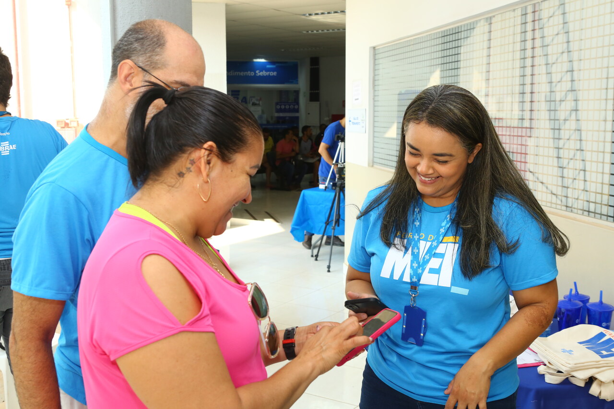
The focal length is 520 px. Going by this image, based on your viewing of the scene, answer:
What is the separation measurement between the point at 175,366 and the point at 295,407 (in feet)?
7.77

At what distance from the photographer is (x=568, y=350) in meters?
1.80

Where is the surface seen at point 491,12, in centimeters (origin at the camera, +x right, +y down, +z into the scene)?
(102, -106, 289)

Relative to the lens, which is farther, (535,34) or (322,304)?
(322,304)

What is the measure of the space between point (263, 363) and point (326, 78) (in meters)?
14.9

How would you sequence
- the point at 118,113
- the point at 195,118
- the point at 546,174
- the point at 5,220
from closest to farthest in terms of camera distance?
the point at 195,118 < the point at 118,113 < the point at 5,220 < the point at 546,174

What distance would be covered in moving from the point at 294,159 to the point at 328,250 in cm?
641

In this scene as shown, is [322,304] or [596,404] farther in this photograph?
[322,304]

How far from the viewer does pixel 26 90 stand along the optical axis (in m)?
4.55

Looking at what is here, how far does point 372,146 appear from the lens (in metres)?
4.70

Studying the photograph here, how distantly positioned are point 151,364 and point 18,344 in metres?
0.47

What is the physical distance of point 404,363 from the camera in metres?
1.42

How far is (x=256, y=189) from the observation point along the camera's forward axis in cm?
1237

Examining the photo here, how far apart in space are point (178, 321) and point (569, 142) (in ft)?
7.10

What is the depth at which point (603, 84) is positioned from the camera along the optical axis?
2.18 meters

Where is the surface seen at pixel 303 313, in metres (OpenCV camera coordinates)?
(-0.03, 0.91, 4.37)

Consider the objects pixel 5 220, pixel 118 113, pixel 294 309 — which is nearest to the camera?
pixel 118 113

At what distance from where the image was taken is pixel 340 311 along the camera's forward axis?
4.40 metres

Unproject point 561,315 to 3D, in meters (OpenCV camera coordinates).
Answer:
(0.99, 0.43, 2.04)

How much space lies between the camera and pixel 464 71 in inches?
127

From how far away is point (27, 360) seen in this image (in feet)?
3.45

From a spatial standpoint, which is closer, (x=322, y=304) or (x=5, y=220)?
(x=5, y=220)

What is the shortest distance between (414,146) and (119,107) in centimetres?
77
